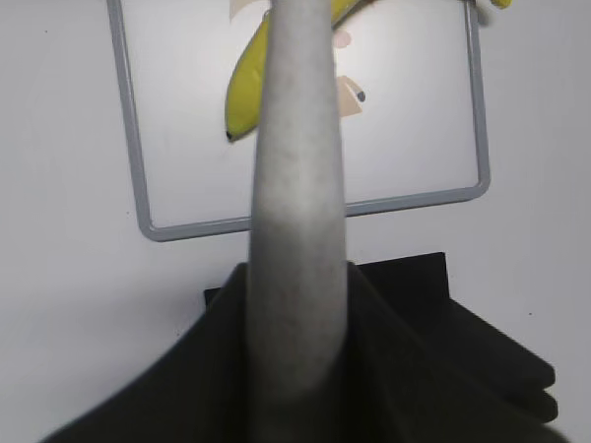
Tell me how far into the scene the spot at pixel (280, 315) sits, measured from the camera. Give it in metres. 0.082 m.
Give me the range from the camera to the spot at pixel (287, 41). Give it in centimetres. 8.5 cm.
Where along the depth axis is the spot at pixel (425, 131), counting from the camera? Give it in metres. 0.304 m.
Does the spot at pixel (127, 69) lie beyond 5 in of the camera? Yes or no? Yes.
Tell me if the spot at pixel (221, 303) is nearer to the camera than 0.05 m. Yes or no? No.
